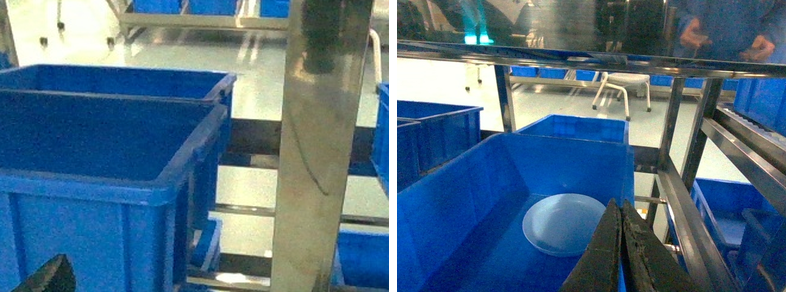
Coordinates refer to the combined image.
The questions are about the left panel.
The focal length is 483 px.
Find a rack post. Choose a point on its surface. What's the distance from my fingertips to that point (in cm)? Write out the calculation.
Where the fingertips would meet: at (275, 272), depth: about 10.0 cm
Rack post: at (319, 166), depth: about 26.2 cm
Ahead = object depth - fingertip depth = 26.2 - 10.0 = 16.2 cm
Right of the fingertips: about 3.8 cm
Down from the fingertips: about -2.1 cm
Distance = sqrt(ahead^2 + right^2 + down^2) = sqrt(16.2^2 + 3.8^2 + (-2.1)^2) = 16.8 cm
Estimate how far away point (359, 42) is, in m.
0.235
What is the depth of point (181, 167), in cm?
43.7
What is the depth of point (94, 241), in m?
0.413
